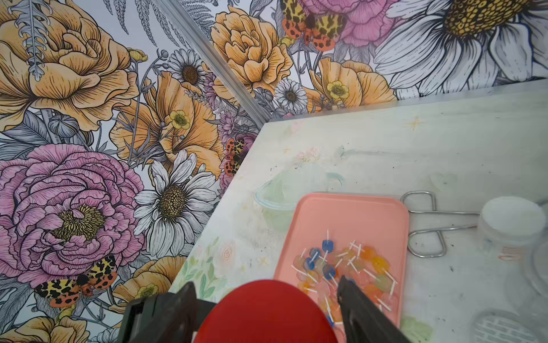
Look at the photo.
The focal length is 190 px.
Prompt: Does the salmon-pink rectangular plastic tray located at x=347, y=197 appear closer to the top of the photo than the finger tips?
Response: yes

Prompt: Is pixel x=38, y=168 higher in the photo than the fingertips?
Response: yes

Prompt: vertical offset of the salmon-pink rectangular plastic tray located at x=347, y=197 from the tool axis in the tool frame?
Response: 12.3 cm down

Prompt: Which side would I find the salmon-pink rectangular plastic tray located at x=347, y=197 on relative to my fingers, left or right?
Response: right

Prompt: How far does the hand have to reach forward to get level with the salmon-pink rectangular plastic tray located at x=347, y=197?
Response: 28.1 cm

